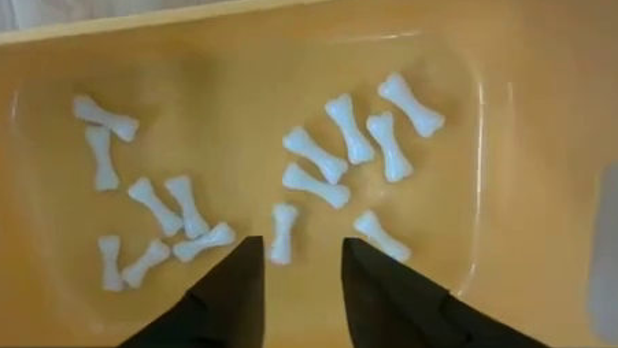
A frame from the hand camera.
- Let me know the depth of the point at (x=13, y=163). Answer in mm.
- 159 mm
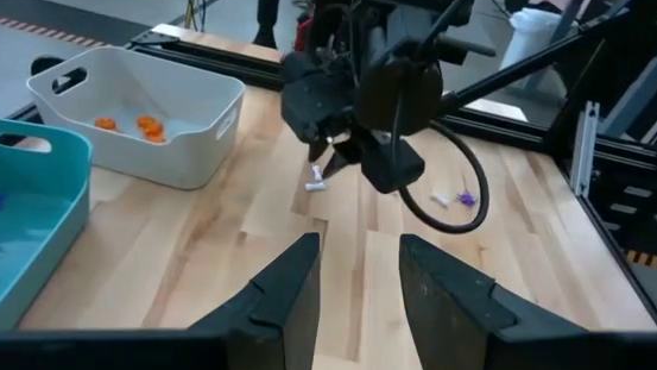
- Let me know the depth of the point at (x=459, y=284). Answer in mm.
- 74 mm
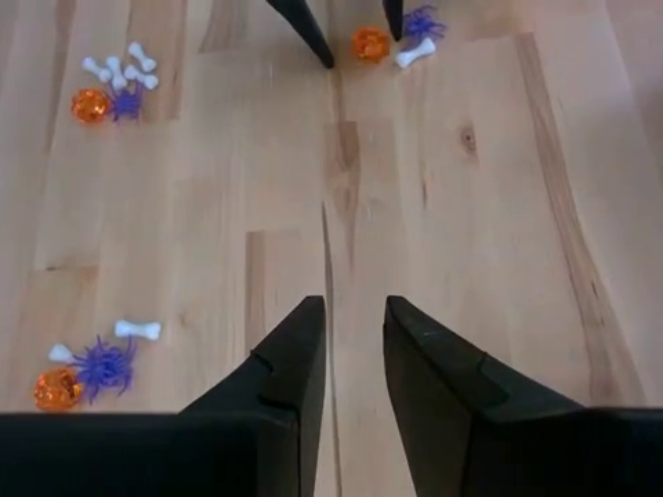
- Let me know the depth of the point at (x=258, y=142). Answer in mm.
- 266 mm
